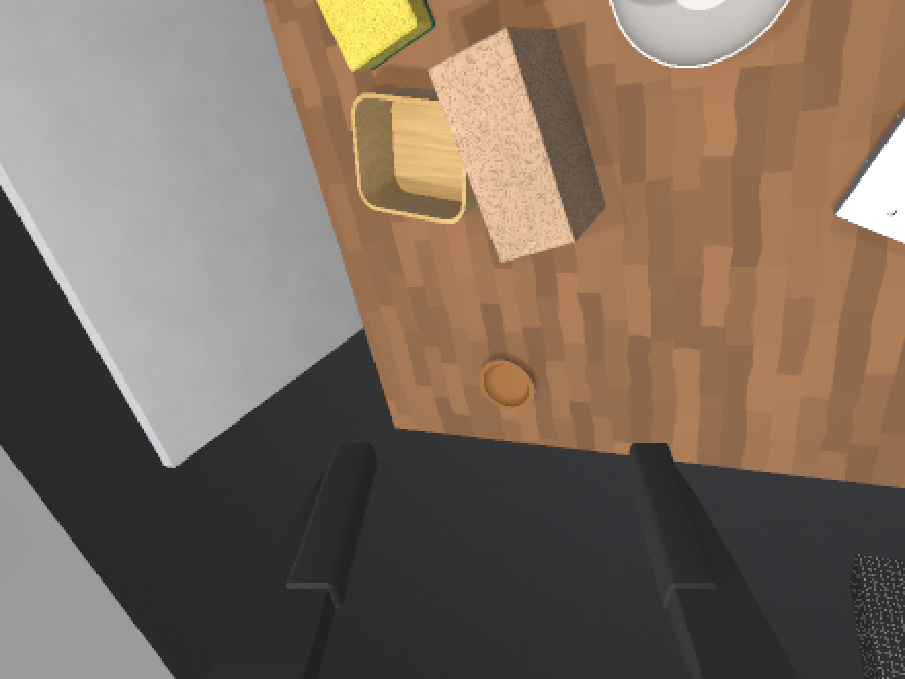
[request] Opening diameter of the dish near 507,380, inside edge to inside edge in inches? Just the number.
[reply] 2
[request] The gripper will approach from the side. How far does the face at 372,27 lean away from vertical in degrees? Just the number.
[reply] 90
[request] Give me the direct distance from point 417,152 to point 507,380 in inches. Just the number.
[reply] 9
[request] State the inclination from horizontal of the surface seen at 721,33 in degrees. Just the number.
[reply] 45
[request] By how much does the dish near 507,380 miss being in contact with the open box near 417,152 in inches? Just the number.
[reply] 6
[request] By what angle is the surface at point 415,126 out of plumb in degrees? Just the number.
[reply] 90
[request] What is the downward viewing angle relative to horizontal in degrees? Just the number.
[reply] 51
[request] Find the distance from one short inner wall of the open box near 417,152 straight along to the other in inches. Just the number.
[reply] 4
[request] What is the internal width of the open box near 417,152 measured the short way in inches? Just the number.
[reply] 3
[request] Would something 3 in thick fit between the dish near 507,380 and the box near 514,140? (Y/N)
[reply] Y
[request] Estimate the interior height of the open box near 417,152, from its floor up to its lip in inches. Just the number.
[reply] 2
